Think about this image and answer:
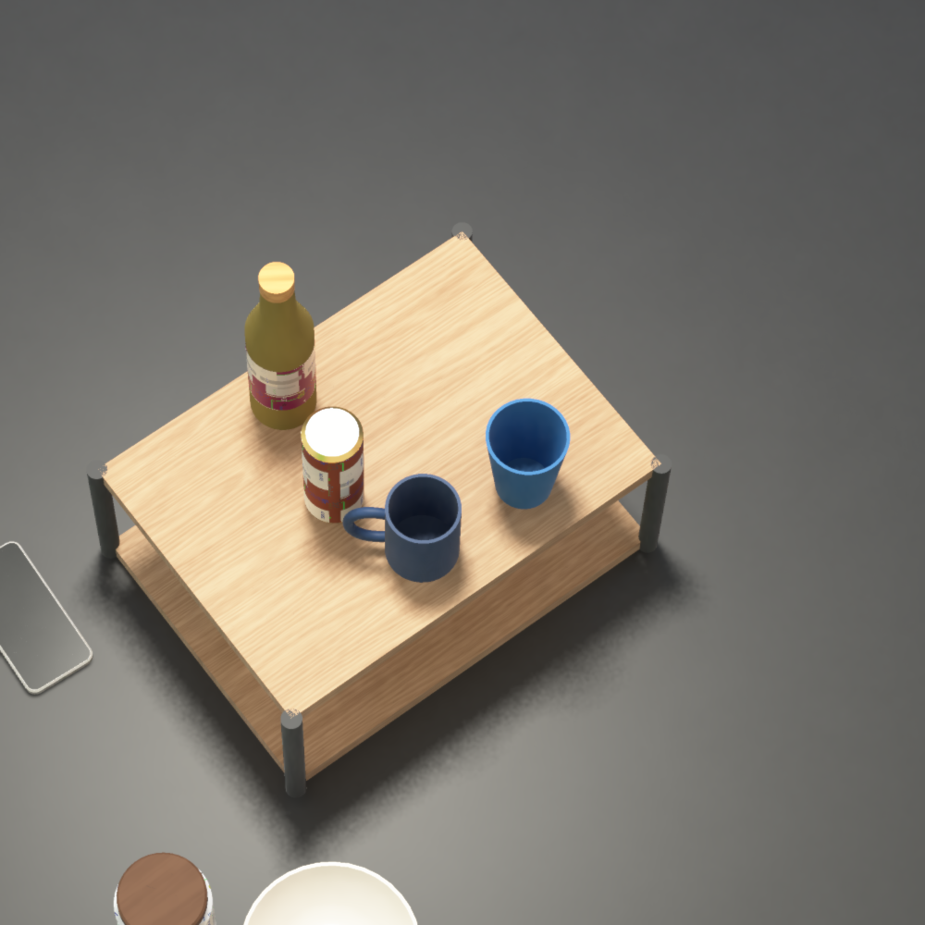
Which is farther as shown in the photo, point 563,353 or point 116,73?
point 116,73

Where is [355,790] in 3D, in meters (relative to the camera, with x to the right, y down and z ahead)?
(-0.097, 0.297, 3.093)

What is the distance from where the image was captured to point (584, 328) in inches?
129.89

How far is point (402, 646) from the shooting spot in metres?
2.975

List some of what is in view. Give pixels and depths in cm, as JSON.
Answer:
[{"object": "phone", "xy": [35, 625], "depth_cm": 314.6}, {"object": "cup", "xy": [526, 450], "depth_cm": 303.0}]

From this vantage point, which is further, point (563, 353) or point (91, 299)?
point (91, 299)

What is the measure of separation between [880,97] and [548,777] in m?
0.800

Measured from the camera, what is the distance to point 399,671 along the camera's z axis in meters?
3.126

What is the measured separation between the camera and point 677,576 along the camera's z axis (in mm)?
3190

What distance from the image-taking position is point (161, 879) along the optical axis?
2.920 m

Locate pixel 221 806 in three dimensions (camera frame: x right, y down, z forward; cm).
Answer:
(-21.8, 31.0, 308.4)

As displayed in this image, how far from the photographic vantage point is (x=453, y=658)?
3.133 metres

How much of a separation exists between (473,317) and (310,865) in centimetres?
51.6

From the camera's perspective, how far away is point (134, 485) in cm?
302.5

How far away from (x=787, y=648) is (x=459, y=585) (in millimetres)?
355

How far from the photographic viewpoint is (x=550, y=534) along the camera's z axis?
9.886 ft

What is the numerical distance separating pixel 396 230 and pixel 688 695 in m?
0.556
